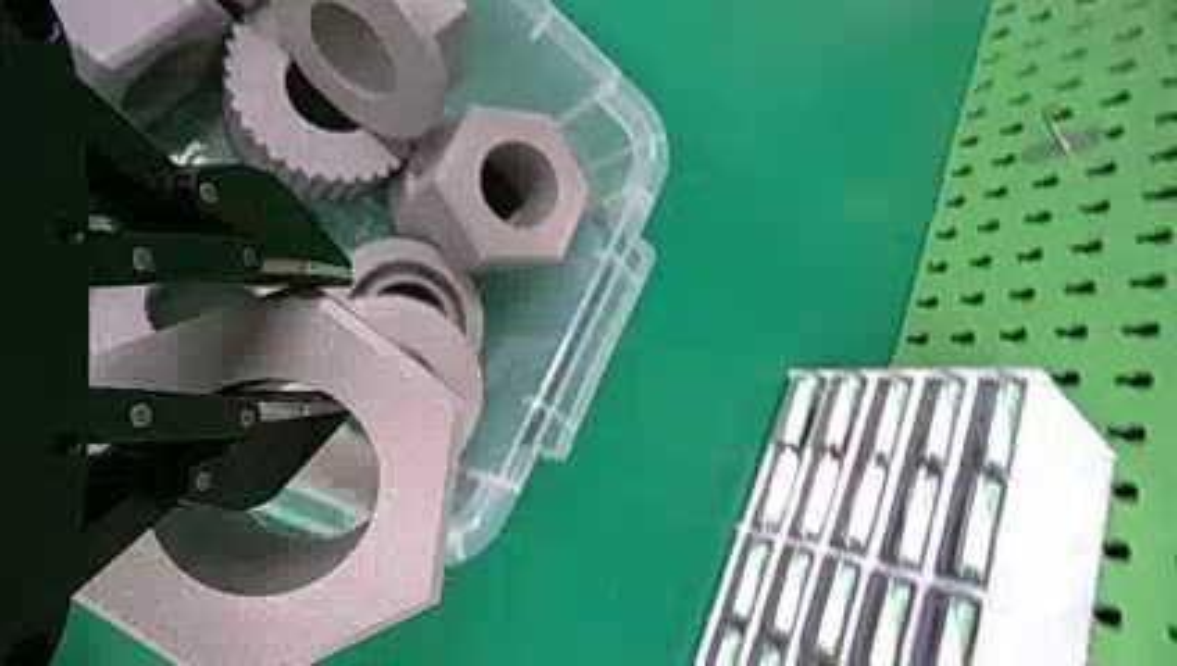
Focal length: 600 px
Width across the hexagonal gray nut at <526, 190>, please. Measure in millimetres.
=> It measures about 99 mm.
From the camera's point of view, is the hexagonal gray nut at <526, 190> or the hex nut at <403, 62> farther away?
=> It's the hexagonal gray nut.
